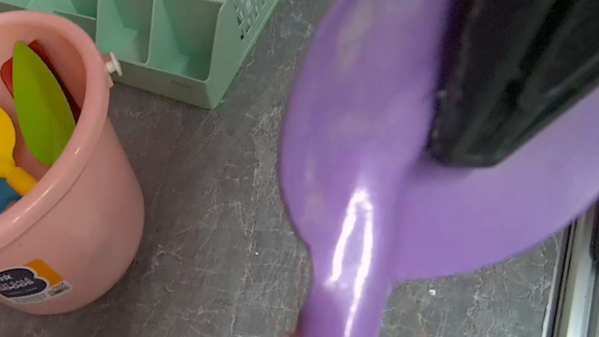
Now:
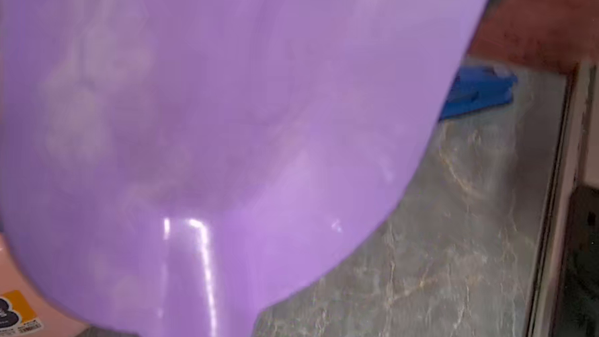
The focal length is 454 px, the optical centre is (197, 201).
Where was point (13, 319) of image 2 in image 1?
[41, 285]
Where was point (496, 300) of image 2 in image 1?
hidden
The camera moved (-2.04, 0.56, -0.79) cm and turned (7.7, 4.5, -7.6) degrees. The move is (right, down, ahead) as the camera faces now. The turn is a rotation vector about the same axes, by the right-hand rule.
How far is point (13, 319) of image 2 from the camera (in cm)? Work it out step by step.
Match in image 1: (41, 285)
Lens distortion: small, but non-square pixels can throw off triangulation
Depth ≈ 34.3 cm
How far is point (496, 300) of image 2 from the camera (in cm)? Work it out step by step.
Match in image 1: hidden, so can't triangulate
Depth ≈ 41.2 cm
